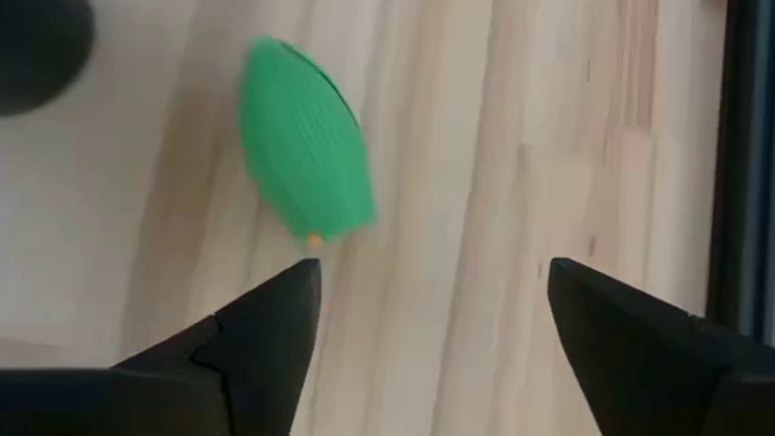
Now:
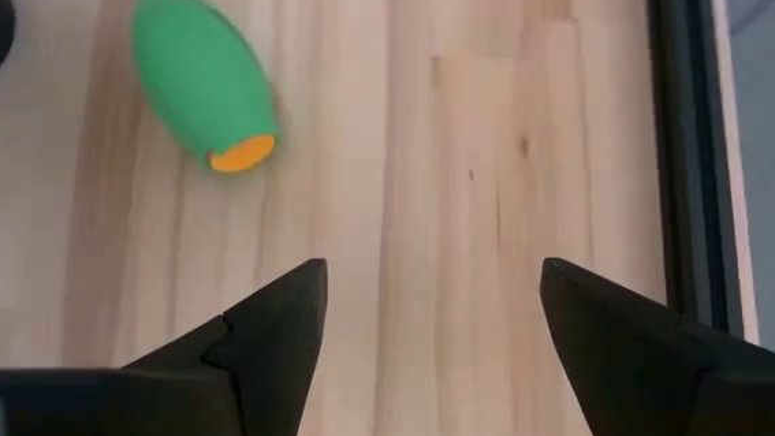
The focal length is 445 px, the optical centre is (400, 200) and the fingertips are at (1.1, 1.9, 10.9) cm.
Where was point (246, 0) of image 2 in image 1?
[343, 55]
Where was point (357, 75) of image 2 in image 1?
[445, 152]
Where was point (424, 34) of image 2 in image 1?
[513, 121]
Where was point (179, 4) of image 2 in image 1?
[293, 65]
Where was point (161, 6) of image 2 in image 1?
[275, 65]
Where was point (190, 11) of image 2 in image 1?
[304, 74]
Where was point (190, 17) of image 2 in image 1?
[303, 80]
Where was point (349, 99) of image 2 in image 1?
[434, 174]
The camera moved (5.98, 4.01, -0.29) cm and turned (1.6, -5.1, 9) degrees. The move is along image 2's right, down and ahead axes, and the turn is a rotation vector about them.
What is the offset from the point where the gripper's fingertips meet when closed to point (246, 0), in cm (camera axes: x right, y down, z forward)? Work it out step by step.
Same point in image 1: (343, 55)
Lens distortion: small
Corrected for the turn = (343, 55) rotated by (-1.6, 5.1, -9) degrees = (362, 77)
Parallax in x = 362 - 246 = 116 px
Pixels from centre = 362 - 400 = -38 px
Depth = (focal length × move right - pixels from centre × move ahead) / parallax = (445 × 5.98 - (-38) × (-0.29)) / 116 = (2661.1 - 11.02) / 116 = 2650.08 / 116 = 22.8 cm
Right of the camera = (x - centre x) × depth / focal length = (246 - 400) × 22.8 / 445 = -7.9 cm
Down from the camera = (y - centre y) × depth / focal length = (0 - 200) × 22.8 / 445 = -10.2 cm
Offset = (right, down, depth) - fingertips = (-7.9, -10.2, 22.8) - (1.1, 1.9, 10.9) = (-9.0, -12.1, 11.9) cm
Between the fingers? no
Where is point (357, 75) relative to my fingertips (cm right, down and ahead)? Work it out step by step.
Same point in image 1: (445, 152)
Lens distortion: small
Corrected for the turn = (445, 152) rotated by (-1.6, 5.1, -9) degrees = (478, 154)
Parallax in x = 478 - 357 = 121 px
Pixels from centre = 478 - 400 = 78 px
Depth = (focal length × move right - pixels from centre × move ahead) / parallax = (445 × 5.98 - 78 × (-0.29)) / 121 = (2661.1 - (-22.62)) / 121 = 2683.72 / 121 = 22.2 cm
Right of the camera = (x - centre x) × depth / focal length = (357 - 400) × 22.2 / 445 = -2.1 cm
Down from the camera = (y - centre y) × depth / focal length = (75 - 200) × 22.2 / 445 = -6.2 cm
Offset = (right, down, depth) - fingertips = (-2.1, -6.2, 22.2) - (1.1, 1.9, 10.9) = (-3.2, -8.1, 11.3) cm
Between the fingers? no
